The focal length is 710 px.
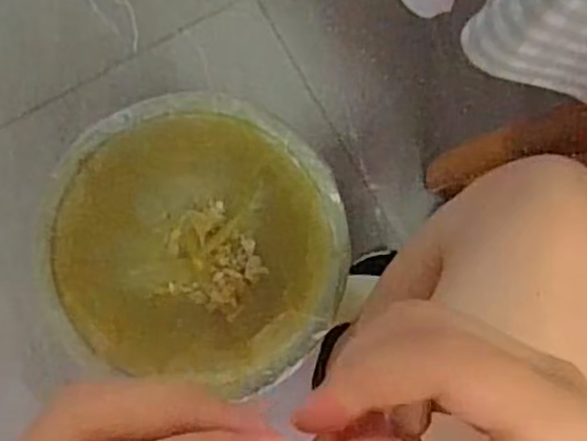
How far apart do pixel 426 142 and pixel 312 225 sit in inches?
13.24

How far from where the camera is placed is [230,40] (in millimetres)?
922

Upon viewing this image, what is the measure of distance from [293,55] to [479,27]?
1.562 feet

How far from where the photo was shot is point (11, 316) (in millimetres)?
892

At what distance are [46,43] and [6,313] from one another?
1.109ft

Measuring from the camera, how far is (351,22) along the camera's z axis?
91.5cm

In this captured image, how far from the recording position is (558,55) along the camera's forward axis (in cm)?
44.1

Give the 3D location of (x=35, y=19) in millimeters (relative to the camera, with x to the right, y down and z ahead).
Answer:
(-318, -247, 889)

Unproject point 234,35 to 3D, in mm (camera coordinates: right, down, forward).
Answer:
(-76, -236, 922)

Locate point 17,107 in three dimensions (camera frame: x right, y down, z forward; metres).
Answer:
(-0.339, -0.137, 0.881)

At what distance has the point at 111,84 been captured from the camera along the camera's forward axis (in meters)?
0.895

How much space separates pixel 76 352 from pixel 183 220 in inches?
11.07

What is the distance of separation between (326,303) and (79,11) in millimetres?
510

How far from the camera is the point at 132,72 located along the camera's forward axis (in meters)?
0.901

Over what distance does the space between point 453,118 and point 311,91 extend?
18.4 centimetres

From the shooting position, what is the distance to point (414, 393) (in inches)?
6.69

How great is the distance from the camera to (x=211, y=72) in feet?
3.027

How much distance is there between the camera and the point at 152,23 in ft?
2.972
